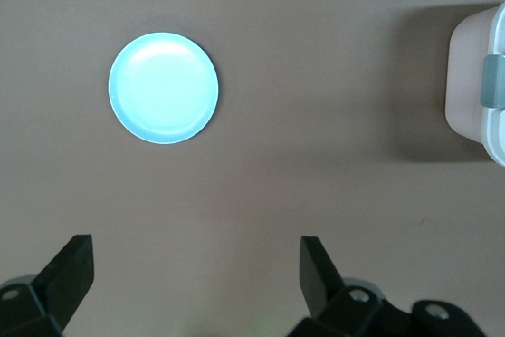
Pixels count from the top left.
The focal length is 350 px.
- Measure the width of the light blue plate from the image.
A: 0.130 meters
B: 0.184 meters
- B
